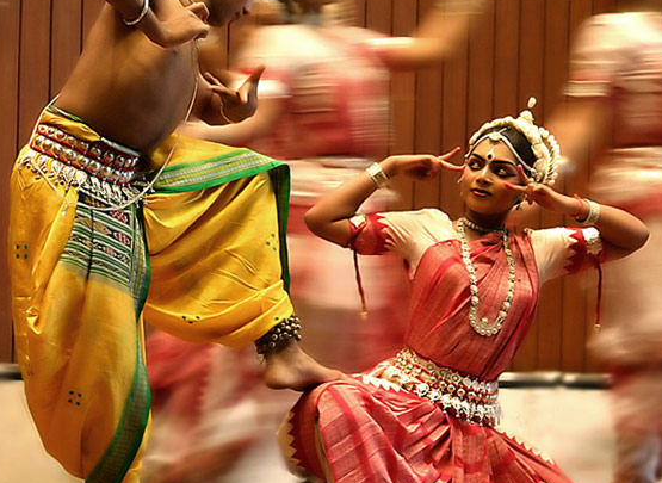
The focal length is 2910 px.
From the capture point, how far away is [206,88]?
6708 mm

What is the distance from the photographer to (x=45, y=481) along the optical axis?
8735 mm

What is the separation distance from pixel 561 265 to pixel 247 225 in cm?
89

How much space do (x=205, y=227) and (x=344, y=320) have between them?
150 cm

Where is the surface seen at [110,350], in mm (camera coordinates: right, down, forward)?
(-460, 226, 6055)

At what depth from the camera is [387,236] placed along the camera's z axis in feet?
22.5

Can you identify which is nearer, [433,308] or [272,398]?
[433,308]

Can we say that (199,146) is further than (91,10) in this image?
No

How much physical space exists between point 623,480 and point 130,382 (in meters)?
1.97

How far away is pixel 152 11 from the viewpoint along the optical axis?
5.99 metres

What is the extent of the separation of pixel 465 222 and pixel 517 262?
18 cm

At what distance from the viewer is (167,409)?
800cm

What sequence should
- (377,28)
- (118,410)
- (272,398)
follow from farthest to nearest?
(377,28) → (272,398) → (118,410)

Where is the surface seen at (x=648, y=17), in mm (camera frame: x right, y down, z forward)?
(892, -631, 8180)

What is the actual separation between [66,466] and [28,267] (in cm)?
44

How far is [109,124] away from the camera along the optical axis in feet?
20.3

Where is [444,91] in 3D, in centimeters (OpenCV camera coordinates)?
(39, -51, 993)

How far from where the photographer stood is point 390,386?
6.72 m

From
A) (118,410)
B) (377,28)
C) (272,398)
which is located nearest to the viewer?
(118,410)

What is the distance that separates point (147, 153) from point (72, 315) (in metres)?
0.51

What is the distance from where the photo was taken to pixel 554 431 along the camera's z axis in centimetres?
959

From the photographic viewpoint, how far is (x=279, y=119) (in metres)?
8.11

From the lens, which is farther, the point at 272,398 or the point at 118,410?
the point at 272,398
